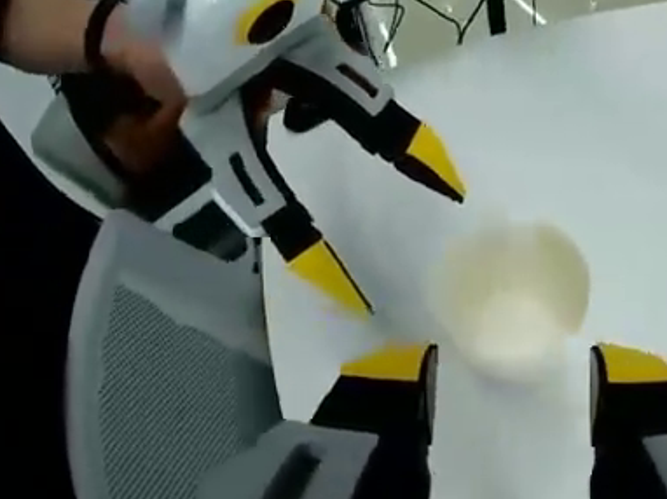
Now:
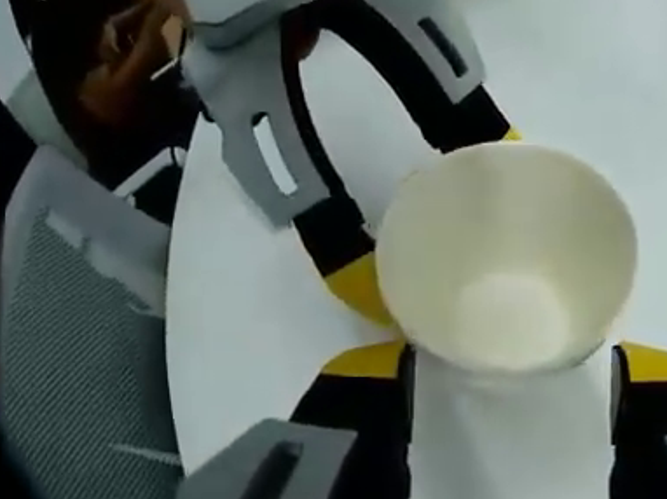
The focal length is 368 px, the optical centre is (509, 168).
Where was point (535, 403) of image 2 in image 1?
hidden
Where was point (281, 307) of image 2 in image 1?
hidden
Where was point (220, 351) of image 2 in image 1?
hidden
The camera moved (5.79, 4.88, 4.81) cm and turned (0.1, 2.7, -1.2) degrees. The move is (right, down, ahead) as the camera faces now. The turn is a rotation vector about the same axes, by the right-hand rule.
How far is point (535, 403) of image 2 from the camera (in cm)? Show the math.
Same point in image 1: hidden, so can't triangulate
Depth ~ 16.3 cm
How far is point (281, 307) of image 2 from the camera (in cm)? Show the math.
Same point in image 1: hidden, so can't triangulate
Depth ~ 19.1 cm
